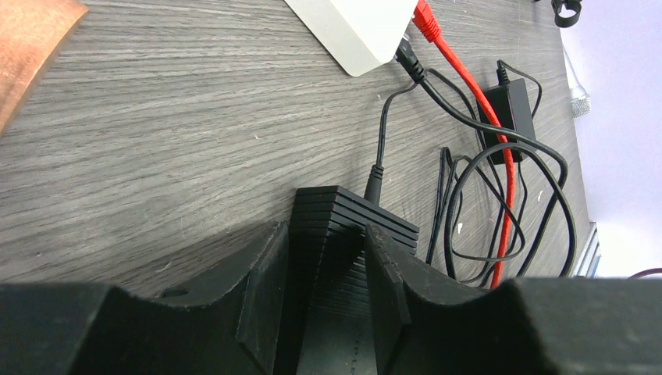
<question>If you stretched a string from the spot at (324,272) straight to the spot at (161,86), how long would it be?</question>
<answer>About 9.2 cm.</answer>
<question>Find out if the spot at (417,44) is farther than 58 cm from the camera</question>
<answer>No.</answer>
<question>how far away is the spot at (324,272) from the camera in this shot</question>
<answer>About 13.4 cm.</answer>
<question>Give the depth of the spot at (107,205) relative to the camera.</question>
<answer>About 10.7 cm.</answer>
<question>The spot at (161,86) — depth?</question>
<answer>About 12.2 cm.</answer>
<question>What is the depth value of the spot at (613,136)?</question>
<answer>About 61.9 cm.</answer>
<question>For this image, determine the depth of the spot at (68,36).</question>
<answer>About 9.7 cm.</answer>
